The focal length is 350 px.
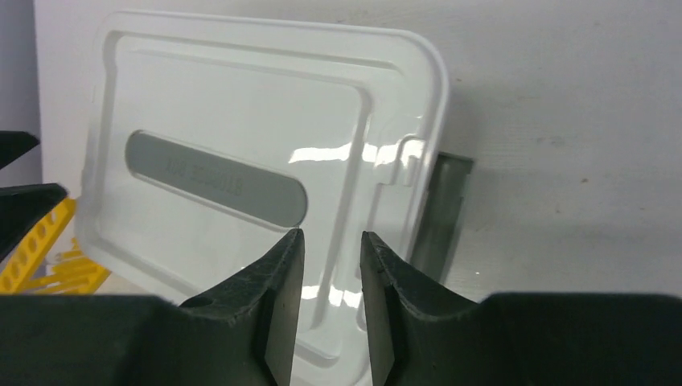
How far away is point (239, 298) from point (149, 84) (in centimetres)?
24.0

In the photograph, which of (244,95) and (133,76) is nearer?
(244,95)

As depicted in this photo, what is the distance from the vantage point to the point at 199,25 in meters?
0.239

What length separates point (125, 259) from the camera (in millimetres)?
277

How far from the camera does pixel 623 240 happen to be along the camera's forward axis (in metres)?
0.268

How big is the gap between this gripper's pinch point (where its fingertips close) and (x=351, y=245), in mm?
48

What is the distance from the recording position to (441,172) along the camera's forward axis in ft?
0.585

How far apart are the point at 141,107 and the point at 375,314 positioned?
0.252 meters

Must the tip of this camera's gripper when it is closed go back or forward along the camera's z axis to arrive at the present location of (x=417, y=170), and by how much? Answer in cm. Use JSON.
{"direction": "forward", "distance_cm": 2.8}

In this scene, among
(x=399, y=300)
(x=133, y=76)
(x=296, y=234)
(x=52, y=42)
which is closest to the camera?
(x=399, y=300)

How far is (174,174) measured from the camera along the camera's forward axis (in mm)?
250

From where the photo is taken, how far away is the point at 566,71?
0.910 feet

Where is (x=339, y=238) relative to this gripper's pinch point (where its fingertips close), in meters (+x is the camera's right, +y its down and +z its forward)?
(0.004, 0.008, 0.048)

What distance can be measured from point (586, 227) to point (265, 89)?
0.880ft

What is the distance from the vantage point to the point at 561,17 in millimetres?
277

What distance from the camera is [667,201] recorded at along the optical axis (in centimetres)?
25.6

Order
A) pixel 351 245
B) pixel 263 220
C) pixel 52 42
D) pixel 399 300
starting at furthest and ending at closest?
pixel 52 42 > pixel 263 220 > pixel 351 245 > pixel 399 300

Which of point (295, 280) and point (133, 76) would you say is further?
point (133, 76)

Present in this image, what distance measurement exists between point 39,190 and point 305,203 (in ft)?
0.669

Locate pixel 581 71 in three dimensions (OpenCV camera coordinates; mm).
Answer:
(193, -96, 274)

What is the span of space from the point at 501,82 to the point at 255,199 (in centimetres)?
23.0

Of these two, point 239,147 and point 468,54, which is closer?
point 239,147

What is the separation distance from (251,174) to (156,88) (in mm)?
106

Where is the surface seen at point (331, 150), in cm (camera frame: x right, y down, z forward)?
(-0.4, -2.3, 19.6)

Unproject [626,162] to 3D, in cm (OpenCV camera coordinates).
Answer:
(22.1, -2.3, 26.5)

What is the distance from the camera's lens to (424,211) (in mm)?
180

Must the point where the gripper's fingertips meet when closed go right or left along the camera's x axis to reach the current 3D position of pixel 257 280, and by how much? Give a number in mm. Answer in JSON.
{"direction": "left", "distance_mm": 17}
